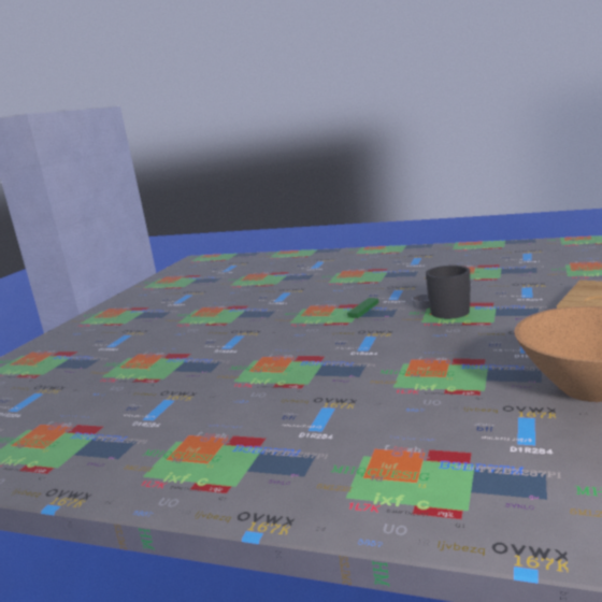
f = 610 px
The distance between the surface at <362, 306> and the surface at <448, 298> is 13.8 cm.
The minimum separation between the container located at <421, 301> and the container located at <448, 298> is 0.6 cm.
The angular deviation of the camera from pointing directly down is 72 degrees.
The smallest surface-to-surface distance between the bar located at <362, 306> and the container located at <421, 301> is 5.7 cm.
